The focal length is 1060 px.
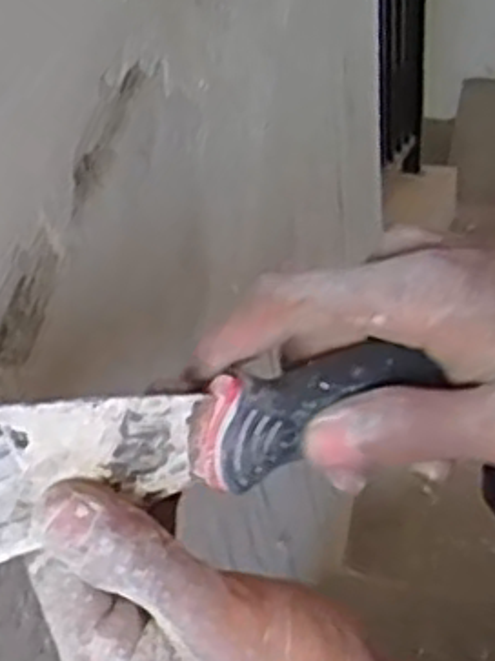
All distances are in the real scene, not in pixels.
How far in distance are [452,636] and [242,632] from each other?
25.71 inches

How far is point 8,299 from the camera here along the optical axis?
11.66 inches

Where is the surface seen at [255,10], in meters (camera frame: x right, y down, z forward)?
(0.004, -0.161, 0.532)

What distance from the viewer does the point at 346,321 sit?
0.931 feet

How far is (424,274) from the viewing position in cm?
28.5

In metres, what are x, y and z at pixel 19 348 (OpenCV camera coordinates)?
(-0.067, 0.005, 0.309)

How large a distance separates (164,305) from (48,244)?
0.125 metres

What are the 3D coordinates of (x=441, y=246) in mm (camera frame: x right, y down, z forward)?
(54, -24, 297)

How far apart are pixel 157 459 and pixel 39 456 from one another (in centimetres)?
3.5

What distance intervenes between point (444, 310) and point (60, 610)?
12.6 cm

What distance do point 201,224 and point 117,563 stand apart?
9.56 inches

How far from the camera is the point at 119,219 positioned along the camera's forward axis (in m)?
0.377

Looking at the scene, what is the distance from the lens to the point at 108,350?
377mm

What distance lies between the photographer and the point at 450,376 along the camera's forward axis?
0.959 feet

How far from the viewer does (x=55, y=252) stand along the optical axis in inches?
12.72

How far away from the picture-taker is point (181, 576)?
0.263m

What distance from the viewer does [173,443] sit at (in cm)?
27.5

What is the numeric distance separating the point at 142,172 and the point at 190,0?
0.083 metres
